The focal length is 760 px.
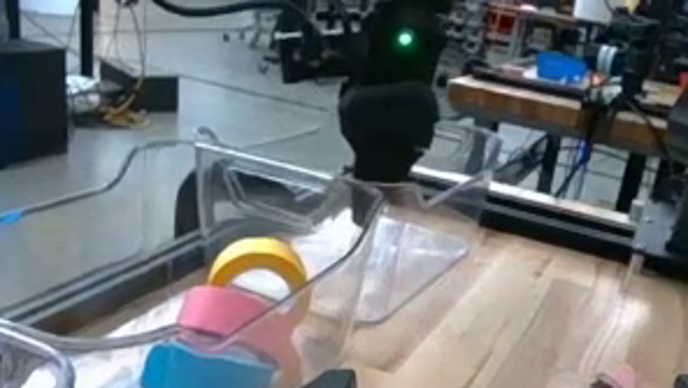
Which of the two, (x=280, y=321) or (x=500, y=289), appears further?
(x=500, y=289)

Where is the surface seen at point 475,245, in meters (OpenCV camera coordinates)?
(0.127, 0.049, 0.716)

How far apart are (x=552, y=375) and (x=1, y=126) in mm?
3584

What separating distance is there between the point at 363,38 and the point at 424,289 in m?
0.20

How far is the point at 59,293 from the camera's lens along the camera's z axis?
1.614 ft

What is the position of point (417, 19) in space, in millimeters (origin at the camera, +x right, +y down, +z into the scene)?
(51, -116, 521)

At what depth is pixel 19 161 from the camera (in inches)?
146.84

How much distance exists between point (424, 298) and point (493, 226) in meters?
0.22

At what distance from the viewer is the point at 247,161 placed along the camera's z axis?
60.0 cm

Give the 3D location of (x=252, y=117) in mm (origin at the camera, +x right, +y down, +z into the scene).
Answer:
(-526, -444, 4717)

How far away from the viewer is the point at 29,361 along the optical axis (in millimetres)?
259

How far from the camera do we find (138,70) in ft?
16.36

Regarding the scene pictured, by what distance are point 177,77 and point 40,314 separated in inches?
192.83

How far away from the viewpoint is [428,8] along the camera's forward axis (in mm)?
523

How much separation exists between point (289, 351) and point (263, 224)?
7.88 inches

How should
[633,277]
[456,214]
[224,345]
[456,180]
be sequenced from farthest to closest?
[456,180], [456,214], [633,277], [224,345]

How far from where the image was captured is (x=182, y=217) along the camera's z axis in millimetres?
637

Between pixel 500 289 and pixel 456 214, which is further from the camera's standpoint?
pixel 456 214

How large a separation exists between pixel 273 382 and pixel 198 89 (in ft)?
16.21

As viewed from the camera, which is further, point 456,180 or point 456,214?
point 456,180

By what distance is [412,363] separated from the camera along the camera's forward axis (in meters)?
0.48

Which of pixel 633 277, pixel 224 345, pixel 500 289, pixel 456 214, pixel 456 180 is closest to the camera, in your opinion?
pixel 224 345

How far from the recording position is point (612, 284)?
2.149ft
